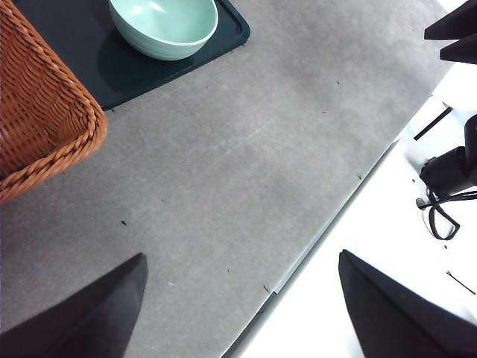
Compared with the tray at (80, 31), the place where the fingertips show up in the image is lower.
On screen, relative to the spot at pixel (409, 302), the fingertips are higher.
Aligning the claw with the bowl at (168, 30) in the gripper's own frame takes 0.096 m left and 0.097 m up.
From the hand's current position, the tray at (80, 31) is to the left.
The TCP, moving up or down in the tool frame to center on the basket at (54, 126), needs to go 0.008 m up.
